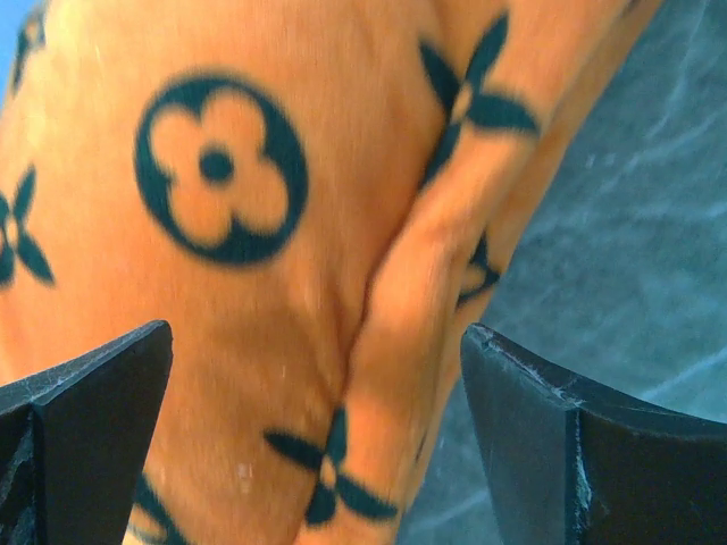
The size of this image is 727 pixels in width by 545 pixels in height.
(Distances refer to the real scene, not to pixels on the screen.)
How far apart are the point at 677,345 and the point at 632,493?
0.234 metres

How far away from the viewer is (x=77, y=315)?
17.0cm

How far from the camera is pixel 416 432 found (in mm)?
174

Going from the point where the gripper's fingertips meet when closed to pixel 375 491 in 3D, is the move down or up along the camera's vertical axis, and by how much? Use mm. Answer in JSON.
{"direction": "down", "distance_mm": 59}

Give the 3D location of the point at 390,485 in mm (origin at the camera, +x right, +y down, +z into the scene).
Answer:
(9, 75, 174)

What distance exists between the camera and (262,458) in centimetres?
17.7

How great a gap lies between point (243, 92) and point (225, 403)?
10.5 cm

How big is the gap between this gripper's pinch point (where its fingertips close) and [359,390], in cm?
3.6

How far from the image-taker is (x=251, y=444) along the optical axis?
0.175 meters

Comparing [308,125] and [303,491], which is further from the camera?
[303,491]

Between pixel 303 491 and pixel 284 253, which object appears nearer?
pixel 284 253

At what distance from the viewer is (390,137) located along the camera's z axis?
16.3 cm

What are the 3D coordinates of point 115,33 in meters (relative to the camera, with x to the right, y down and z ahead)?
(-0.089, -0.085, 0.169)

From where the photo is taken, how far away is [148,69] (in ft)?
0.532

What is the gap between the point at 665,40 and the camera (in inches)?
11.66

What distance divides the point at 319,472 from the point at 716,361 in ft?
0.673

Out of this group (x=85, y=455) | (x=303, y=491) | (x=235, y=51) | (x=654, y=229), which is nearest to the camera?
(x=85, y=455)

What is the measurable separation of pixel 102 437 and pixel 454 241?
111 mm

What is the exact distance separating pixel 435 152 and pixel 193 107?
0.267 ft

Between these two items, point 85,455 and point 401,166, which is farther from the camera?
point 401,166

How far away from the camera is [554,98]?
0.154m

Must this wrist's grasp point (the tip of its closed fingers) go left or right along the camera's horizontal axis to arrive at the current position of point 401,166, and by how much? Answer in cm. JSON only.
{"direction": "right", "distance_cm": 2.7}

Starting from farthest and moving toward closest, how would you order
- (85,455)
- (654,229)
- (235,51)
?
1. (654,229)
2. (235,51)
3. (85,455)

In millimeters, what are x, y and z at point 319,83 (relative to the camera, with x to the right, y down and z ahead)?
(-14, -60, 156)

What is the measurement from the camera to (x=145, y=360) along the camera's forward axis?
0.125 meters

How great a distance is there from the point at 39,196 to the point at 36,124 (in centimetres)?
2.9

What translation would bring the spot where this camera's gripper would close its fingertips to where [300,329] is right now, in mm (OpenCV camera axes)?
(-8, 2, 22)
